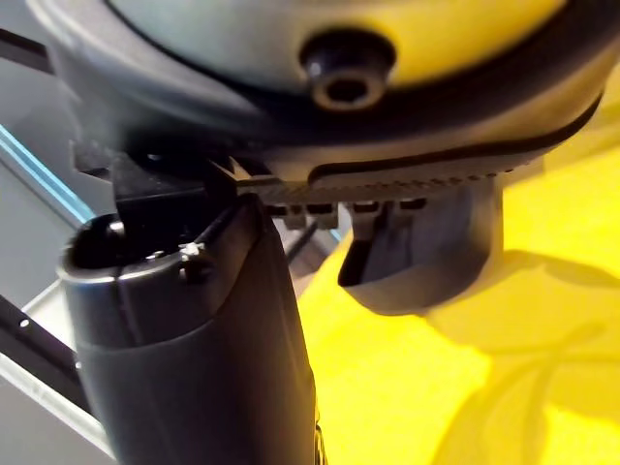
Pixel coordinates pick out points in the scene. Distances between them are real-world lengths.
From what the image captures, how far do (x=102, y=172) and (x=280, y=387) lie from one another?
0.218 ft

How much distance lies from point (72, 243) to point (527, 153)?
3.77 inches

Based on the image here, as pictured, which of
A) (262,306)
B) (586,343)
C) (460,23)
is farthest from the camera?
(586,343)

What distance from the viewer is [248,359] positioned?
0.06m

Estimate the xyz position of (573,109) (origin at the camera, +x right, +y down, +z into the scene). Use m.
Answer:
(0.053, -0.026, 0.059)

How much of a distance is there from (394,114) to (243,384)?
0.200 feet

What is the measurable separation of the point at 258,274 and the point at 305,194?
2.4 centimetres

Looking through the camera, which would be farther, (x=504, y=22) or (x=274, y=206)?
(x=274, y=206)

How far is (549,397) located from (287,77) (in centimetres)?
18.5

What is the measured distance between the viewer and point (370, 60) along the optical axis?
0.05 meters

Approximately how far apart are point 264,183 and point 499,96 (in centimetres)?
5.0

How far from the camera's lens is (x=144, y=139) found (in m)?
0.06

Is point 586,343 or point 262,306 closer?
point 262,306

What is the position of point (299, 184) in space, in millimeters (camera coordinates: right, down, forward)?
(-4, -13, 71)

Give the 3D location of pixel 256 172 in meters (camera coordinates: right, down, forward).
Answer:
(-0.014, -0.015, 0.068)

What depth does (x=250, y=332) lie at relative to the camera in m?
0.06

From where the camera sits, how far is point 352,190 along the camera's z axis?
2.92 inches

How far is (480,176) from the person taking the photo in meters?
0.07

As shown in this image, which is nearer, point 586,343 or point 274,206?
point 274,206

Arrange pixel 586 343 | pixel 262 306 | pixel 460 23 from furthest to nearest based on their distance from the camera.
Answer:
pixel 586 343, pixel 262 306, pixel 460 23

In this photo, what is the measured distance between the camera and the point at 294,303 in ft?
0.27

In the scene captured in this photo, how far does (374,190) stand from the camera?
0.07 metres

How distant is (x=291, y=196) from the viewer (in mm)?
76
